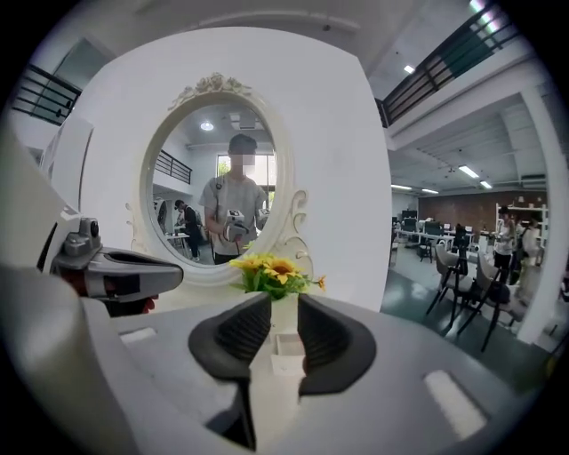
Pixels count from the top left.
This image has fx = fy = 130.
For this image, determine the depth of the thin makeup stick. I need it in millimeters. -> I don't see a thin makeup stick.
Looking at this photo, what's the depth of the small open white box? I need it in millimeters. -> Judging by eye, the small open white box is 273 millimetres from the camera.
depth of the point at <359, 251> relative to the point at <176, 272>, how much more
I need it in millimeters. -> The range offset of the point at <359, 251> beyond the point at <176, 272> is 296 millimetres.
